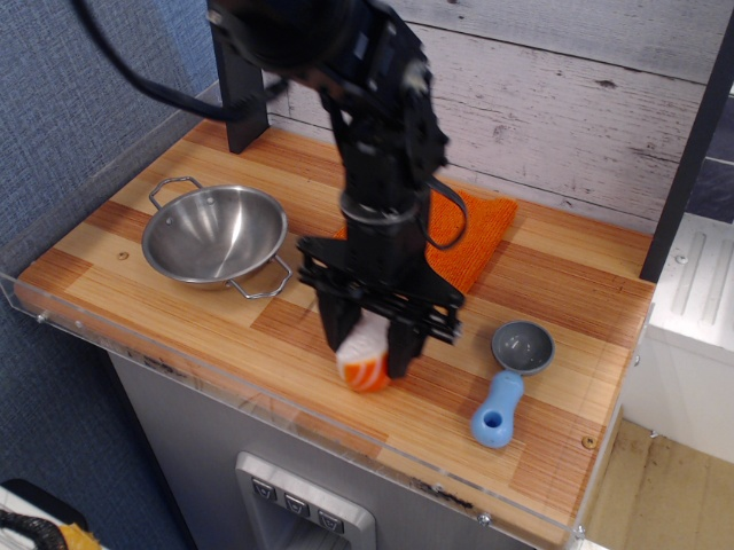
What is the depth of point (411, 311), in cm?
37.1
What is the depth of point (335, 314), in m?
0.396
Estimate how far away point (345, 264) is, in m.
0.373
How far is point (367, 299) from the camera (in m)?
0.389
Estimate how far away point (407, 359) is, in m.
0.386
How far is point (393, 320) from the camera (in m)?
0.372
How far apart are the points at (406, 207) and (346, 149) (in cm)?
4.1
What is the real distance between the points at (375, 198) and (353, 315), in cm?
10.4
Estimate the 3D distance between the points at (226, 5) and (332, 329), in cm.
22.5
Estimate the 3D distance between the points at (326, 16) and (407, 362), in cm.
21.5
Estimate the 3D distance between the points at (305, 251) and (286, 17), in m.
0.189
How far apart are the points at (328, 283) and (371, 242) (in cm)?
4.8
